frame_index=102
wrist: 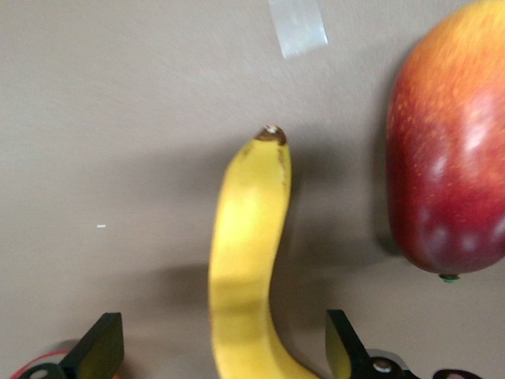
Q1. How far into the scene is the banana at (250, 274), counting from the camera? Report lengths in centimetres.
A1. 16.9

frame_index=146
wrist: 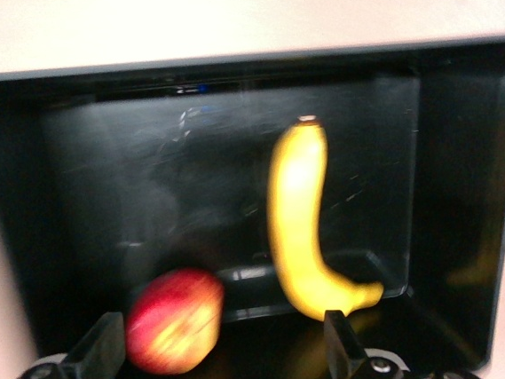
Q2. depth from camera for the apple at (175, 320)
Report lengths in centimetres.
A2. 25.8

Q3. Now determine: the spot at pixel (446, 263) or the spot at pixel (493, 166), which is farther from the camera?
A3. spot at pixel (446, 263)

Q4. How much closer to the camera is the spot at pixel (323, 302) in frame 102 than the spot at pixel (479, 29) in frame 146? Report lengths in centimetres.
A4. 8.5

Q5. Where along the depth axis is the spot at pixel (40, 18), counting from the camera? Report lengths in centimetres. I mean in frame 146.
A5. 25.3

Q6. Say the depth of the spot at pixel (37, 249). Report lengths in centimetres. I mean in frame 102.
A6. 21.6

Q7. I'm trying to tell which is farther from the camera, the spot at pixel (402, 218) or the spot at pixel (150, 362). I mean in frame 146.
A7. spot at pixel (402, 218)

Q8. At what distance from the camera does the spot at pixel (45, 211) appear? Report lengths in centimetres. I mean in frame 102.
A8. 21.0

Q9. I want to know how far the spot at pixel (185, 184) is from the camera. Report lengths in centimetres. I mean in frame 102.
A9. 19.9

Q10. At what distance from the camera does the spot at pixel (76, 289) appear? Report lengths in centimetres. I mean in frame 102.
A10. 22.0

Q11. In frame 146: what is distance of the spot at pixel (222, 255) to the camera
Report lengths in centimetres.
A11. 32.0

